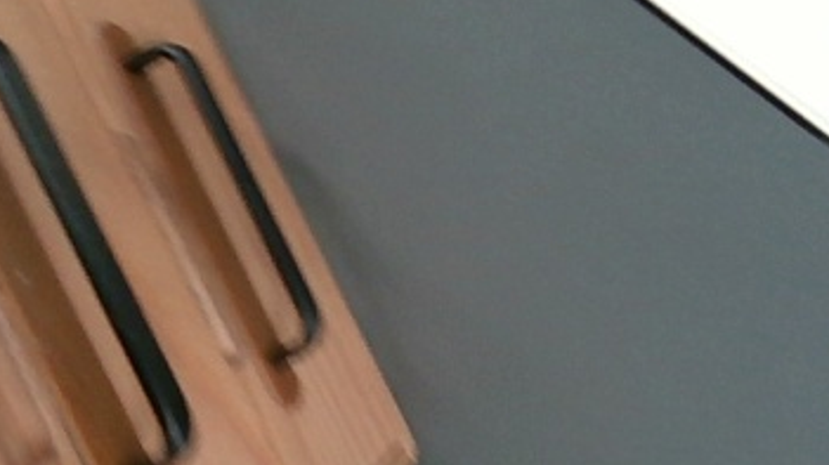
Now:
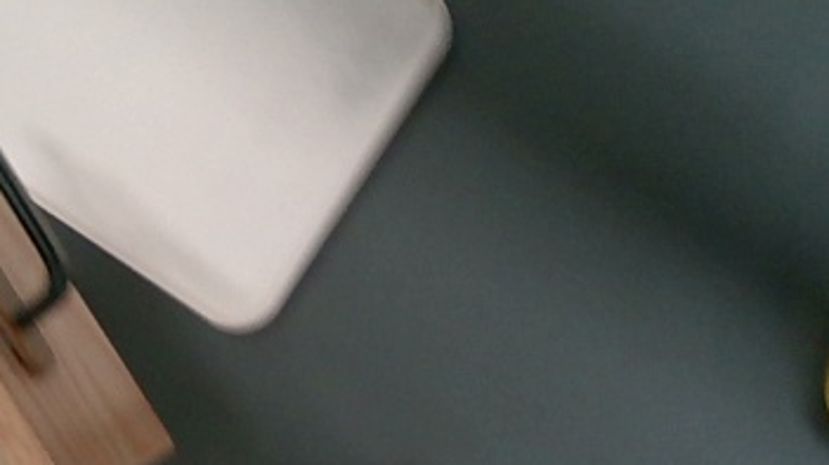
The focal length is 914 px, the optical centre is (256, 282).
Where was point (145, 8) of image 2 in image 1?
out of view
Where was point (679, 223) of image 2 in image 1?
out of view
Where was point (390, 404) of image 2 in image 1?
out of view
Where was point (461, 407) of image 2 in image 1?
out of view
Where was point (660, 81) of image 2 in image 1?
out of view
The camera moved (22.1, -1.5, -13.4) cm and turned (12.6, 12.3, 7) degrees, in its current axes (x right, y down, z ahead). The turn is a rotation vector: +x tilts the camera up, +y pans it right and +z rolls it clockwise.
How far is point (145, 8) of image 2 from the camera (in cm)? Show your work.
Same point in image 1: out of view, so can't triangulate
Depth by eye ≈ 64.1 cm
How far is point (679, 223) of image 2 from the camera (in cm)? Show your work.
Same point in image 1: out of view, so can't triangulate
Depth by eye ≈ 58.6 cm
